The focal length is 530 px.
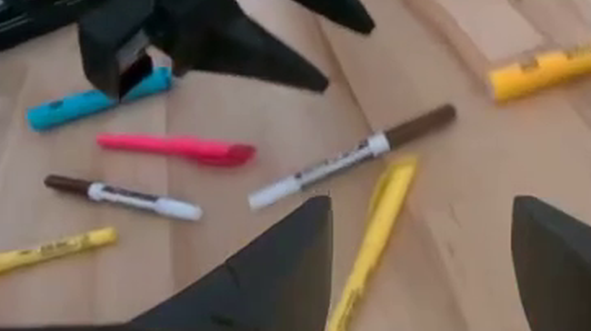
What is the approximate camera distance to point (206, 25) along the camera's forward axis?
0.259 m

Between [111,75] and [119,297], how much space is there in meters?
0.137

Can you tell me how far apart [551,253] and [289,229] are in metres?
0.043

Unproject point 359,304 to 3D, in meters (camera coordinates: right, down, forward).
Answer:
(0.032, 0.068, 0.264)

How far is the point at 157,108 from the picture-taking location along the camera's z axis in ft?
1.412

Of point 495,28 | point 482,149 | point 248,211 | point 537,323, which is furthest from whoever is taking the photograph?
point 495,28

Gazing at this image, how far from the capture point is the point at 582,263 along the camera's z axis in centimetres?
7.2

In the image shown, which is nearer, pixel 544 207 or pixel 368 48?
pixel 544 207

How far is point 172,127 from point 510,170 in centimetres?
24.5

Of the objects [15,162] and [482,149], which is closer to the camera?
[482,149]

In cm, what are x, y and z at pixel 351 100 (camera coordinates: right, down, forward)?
(3.9, -4.5, 36.1)

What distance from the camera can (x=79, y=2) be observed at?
57.4cm

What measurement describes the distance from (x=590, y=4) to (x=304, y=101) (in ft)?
0.707

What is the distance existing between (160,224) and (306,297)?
0.914 ft

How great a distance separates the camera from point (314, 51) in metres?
0.412

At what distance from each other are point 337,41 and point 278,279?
35.9cm

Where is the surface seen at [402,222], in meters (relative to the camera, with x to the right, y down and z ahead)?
(0.058, 0.031, 0.285)

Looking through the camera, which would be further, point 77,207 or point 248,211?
point 77,207

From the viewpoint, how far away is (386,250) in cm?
27.8

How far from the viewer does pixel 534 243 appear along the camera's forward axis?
0.088 meters

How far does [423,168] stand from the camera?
11.93 inches

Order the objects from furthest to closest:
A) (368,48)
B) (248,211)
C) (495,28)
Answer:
(368,48) > (495,28) > (248,211)

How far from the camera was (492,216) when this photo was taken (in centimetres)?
26.8
